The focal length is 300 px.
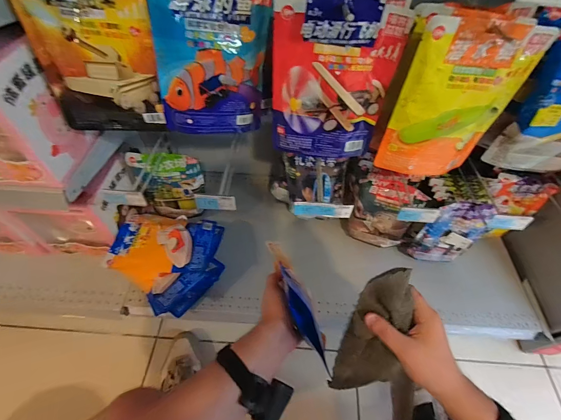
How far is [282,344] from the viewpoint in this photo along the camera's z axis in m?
0.42

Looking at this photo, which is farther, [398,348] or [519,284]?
[519,284]

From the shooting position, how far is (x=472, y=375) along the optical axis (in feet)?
3.27

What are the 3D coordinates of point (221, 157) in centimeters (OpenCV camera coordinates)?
(-22.0, -19.7, 111.2)

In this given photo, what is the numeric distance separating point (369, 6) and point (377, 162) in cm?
26.4

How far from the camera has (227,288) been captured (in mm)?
881

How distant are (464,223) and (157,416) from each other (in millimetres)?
799

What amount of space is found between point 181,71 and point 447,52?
419 mm

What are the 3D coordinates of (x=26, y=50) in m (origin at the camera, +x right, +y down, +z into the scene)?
(-0.405, -0.256, 0.487)

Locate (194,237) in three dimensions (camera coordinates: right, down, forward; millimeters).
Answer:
(-234, 75, 827)

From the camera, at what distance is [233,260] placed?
0.92 m

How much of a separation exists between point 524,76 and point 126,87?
0.65m

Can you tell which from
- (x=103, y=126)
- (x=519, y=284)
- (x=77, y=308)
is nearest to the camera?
(x=103, y=126)

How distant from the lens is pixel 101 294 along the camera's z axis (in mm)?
859

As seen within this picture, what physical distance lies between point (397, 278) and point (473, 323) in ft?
2.41

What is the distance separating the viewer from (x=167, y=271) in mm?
796

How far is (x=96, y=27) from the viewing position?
1.511 ft

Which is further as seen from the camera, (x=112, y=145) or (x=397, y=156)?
(x=112, y=145)

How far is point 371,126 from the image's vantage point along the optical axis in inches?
20.73

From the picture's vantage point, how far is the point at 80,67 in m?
0.49

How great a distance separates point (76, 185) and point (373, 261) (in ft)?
2.72

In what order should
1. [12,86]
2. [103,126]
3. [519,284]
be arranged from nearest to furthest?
[12,86] < [103,126] < [519,284]
